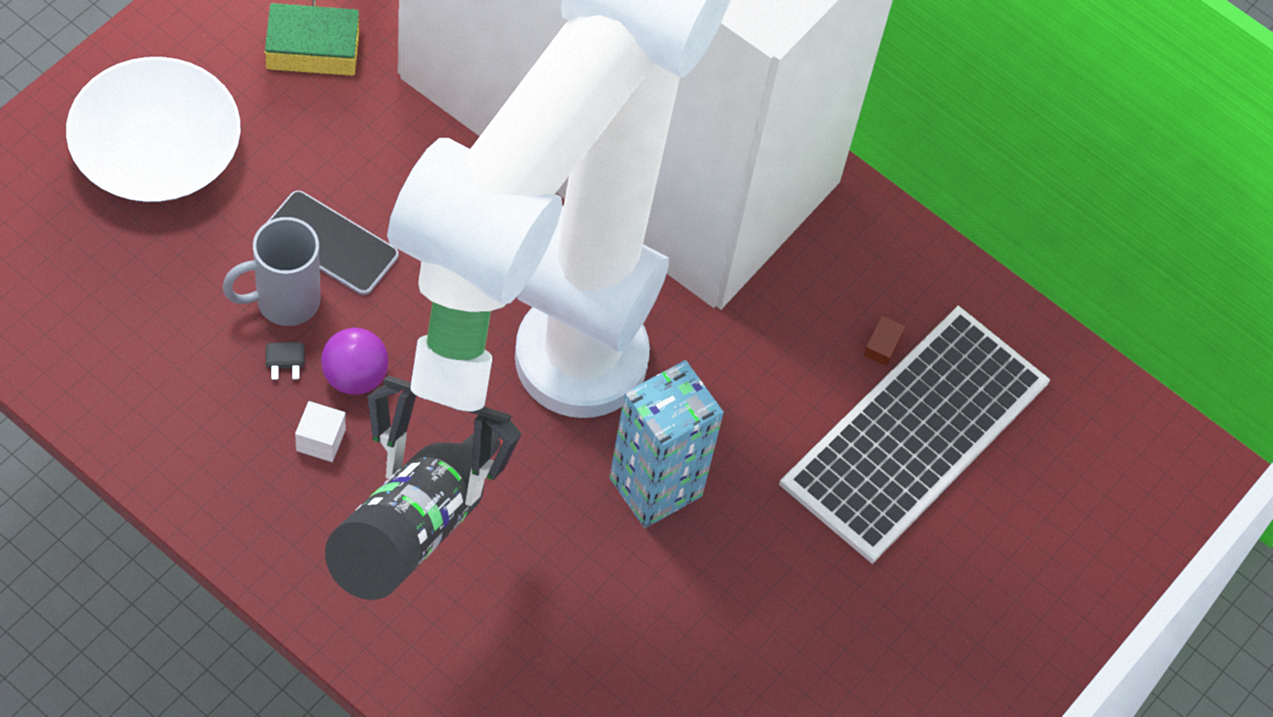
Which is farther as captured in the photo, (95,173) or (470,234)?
(95,173)

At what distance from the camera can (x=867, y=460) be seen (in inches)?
110.37

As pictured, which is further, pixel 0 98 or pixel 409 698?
pixel 0 98

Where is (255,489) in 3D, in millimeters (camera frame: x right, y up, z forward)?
(-395, -136, 2743)

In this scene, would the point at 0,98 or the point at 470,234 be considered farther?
the point at 0,98

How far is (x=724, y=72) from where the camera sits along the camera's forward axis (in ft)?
8.371

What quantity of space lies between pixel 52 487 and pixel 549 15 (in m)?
1.200

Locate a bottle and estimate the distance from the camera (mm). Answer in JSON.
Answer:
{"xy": [404, 520], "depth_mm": 2366}

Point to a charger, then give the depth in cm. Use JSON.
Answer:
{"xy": [285, 358], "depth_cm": 280.4}

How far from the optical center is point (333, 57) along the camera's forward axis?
2.970 metres

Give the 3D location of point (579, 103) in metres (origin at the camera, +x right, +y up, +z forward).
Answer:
(-0.049, 0.222, 2.302)

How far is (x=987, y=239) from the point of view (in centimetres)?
360.2

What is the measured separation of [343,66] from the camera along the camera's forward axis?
117.44 inches

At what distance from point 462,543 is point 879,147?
1.138 meters

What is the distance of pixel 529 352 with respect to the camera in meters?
2.809

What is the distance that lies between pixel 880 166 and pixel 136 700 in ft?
4.047

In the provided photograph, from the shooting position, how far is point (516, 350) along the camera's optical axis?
2824 millimetres

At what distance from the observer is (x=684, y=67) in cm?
231.0

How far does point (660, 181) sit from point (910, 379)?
1.148 ft
